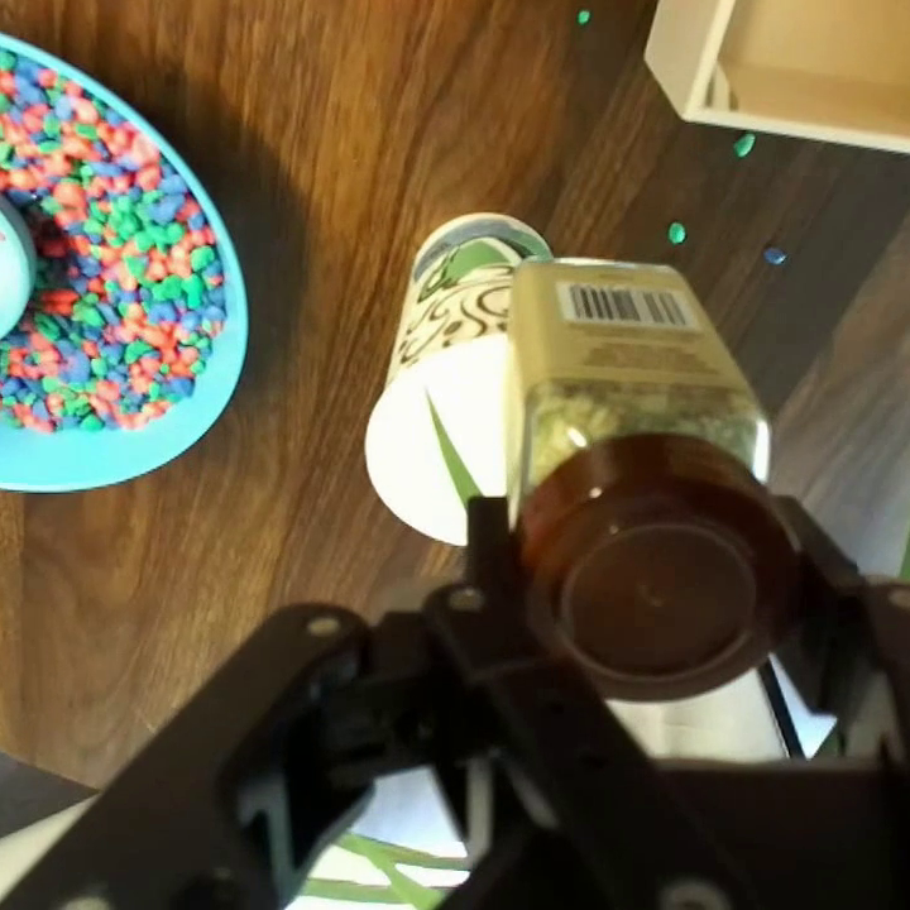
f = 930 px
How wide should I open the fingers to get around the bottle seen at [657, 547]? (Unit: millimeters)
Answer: 44 mm.
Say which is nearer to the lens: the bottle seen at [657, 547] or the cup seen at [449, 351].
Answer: The bottle.
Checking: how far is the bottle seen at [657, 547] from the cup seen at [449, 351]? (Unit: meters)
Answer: 0.148 m.
